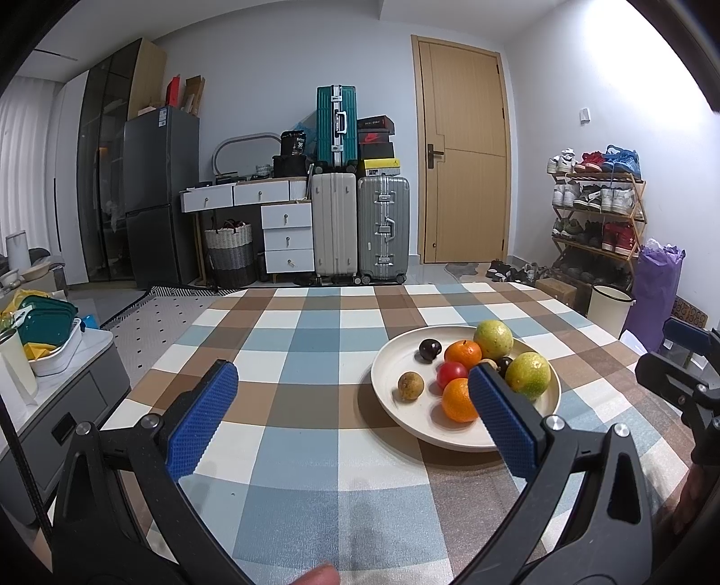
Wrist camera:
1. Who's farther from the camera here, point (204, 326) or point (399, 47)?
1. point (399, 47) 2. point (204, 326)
1. point (399, 47)
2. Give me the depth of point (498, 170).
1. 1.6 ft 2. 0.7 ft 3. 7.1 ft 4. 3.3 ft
3. 7.1 ft
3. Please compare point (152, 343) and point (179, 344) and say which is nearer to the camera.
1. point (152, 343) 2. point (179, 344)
2. point (179, 344)
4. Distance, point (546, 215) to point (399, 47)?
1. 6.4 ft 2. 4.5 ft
1. 6.4 ft
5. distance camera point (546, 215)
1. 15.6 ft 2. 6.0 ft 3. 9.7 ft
2. 6.0 ft
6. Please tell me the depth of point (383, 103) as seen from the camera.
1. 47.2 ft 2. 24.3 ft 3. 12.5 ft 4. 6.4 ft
4. 6.4 ft
